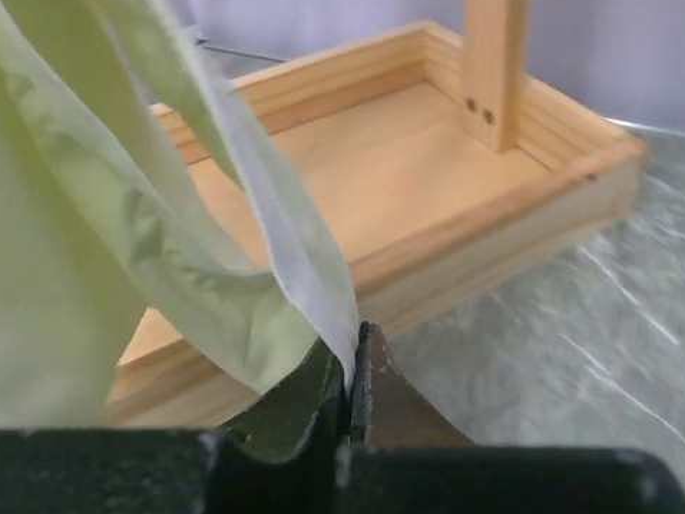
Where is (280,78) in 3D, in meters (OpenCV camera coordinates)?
(-0.046, -0.133, 0.425)

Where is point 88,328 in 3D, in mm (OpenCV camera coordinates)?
(-80, 23, 182)

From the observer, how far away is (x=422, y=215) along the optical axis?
1.176 feet

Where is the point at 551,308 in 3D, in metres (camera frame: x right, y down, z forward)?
(0.114, 0.028, 0.298)

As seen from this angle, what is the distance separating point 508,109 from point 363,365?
0.310m

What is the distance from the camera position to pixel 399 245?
0.897ft

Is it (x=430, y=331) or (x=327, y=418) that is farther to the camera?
(x=430, y=331)

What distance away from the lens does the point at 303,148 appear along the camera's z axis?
43.1 cm

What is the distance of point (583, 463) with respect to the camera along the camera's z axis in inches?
1.24

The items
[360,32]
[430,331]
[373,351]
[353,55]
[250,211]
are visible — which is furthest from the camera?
[360,32]

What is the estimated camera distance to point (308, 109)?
450 millimetres

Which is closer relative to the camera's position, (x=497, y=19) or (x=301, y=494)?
(x=301, y=494)

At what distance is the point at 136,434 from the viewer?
35 mm

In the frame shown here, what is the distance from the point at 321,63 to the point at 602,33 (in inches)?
8.80

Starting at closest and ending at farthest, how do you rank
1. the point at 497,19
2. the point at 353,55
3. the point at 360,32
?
the point at 497,19 → the point at 353,55 → the point at 360,32

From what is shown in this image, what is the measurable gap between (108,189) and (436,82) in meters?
0.361

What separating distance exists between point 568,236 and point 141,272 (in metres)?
0.244

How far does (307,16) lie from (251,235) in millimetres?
325

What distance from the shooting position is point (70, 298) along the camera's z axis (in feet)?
0.583

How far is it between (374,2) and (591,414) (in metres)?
0.432

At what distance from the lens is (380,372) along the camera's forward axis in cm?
10.5

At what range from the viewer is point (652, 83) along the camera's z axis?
1.425ft

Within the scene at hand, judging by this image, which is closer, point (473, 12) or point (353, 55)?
point (473, 12)
